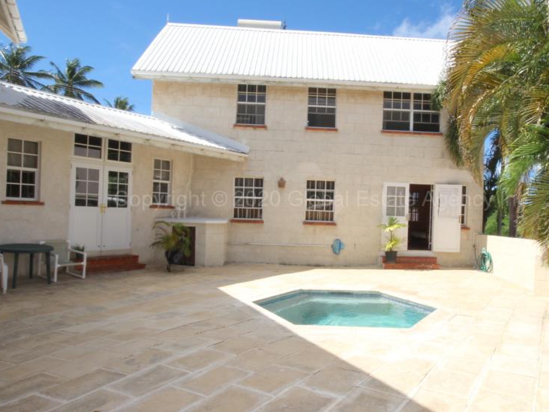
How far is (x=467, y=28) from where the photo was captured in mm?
6083

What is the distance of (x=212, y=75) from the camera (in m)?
11.9

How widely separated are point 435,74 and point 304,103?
4081 mm

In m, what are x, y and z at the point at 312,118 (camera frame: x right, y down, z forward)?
(1.13, -2.52, 12.28)

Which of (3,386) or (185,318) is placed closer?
(3,386)

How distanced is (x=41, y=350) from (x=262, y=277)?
5346mm

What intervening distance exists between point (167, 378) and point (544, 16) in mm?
6173

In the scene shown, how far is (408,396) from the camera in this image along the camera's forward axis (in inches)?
141

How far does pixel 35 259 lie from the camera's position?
9213 mm

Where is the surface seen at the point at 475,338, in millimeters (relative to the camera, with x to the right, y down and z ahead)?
(2561, 1670, 5217)

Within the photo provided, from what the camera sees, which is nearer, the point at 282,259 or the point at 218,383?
the point at 218,383

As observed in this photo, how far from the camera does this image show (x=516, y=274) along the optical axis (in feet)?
30.3

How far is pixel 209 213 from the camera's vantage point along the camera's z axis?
12.4 metres

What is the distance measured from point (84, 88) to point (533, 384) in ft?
118

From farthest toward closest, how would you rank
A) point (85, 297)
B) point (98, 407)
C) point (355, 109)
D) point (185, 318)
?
point (355, 109)
point (85, 297)
point (185, 318)
point (98, 407)

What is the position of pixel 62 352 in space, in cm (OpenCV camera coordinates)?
(-216, 151, 475)

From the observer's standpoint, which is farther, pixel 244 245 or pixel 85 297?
pixel 244 245

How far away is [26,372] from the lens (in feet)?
13.9

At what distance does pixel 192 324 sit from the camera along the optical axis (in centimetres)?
580

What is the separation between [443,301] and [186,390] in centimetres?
514

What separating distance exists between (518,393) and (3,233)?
8850 millimetres

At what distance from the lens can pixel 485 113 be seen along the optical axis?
7.45m

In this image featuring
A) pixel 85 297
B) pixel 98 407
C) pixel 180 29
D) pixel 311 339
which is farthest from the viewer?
pixel 180 29
